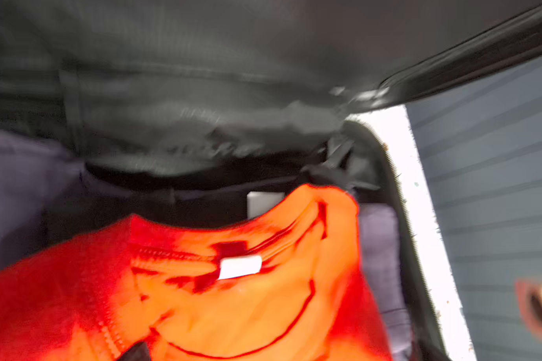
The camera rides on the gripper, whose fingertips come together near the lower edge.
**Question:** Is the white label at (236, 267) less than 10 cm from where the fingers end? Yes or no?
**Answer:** Yes.

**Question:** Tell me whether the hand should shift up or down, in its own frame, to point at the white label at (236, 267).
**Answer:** Down.

